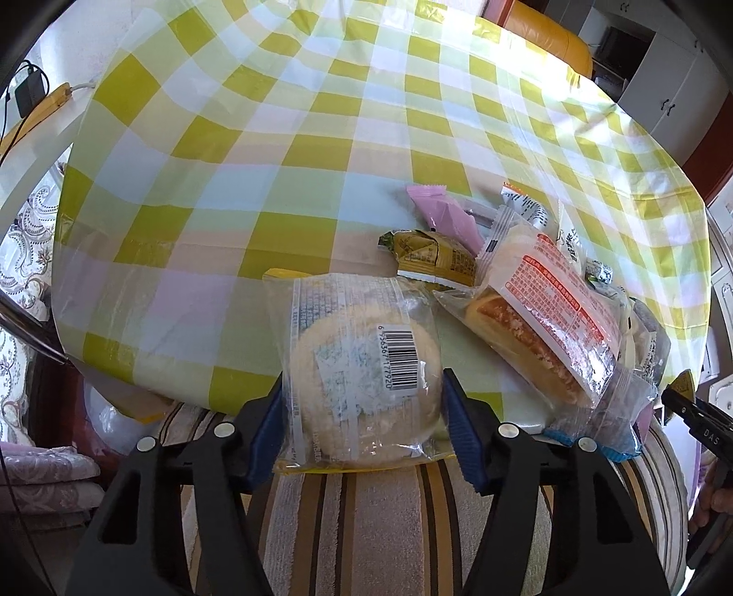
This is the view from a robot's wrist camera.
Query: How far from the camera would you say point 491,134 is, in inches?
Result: about 12.2 inches
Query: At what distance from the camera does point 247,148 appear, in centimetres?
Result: about 21.5 centimetres
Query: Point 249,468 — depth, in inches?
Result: about 2.4 inches
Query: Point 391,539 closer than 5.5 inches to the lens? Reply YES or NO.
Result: YES
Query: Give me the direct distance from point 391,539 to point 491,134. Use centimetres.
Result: about 42.7 centimetres
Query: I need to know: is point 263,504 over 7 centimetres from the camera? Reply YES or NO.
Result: YES
